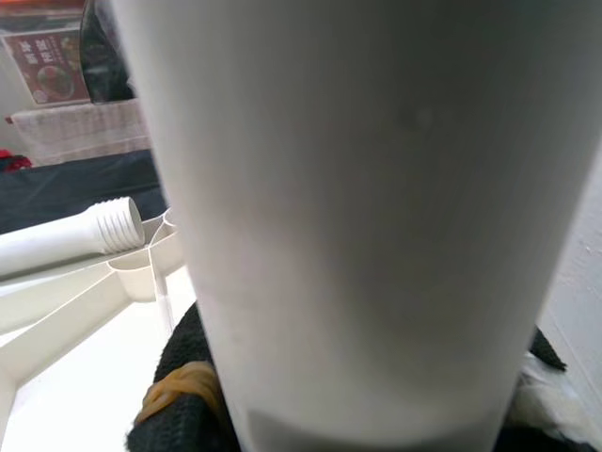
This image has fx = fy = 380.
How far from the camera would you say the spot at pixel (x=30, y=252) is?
~0.339 m
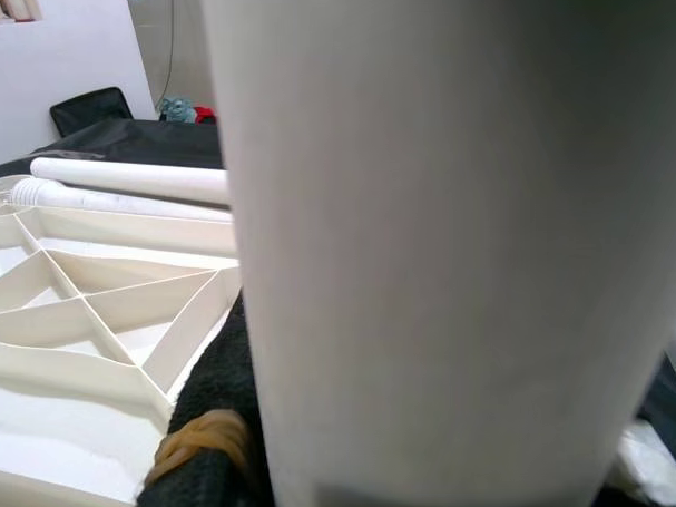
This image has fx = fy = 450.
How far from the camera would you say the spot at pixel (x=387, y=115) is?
~0.045 m
